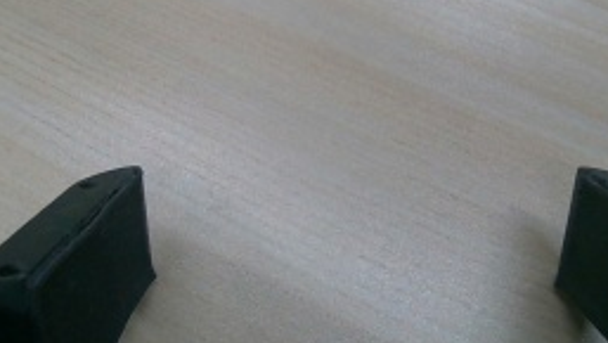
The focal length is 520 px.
Q1. please estimate depth for the spot at pixel column 41, row 50
(Unit: cm)
A1. 12.5

Q2. So how far away from us is the spot at pixel column 263, row 251 in this picture? (Unit: cm)
A2. 10.4

Q3. What's the depth of the spot at pixel column 72, row 159 in this frame? (Unit: cm)
A3. 11.3

Q4. Range to the spot at pixel column 266, row 86? (Unit: cm)
A4. 12.1

Q5. Camera-to-spot at pixel column 289, row 254 range? (Unit: cm)
A5. 10.4

Q6. Give me the depth of the spot at pixel column 195, row 261. (Unit: cm)
A6. 10.4

Q7. Would you say the spot at pixel column 242, row 204 lies more than 5 centimeters from where the camera is?
A7. Yes

